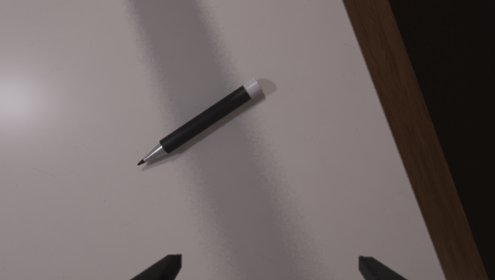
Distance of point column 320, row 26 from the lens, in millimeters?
It's about 401 millimeters away.
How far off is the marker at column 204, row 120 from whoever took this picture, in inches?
It's about 15.4 inches away.
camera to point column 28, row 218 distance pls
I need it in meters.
0.416 meters or so.
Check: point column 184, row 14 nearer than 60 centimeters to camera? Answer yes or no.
Yes
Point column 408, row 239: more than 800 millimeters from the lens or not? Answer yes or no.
No
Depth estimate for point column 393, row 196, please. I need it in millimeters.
Roughly 414 millimeters.
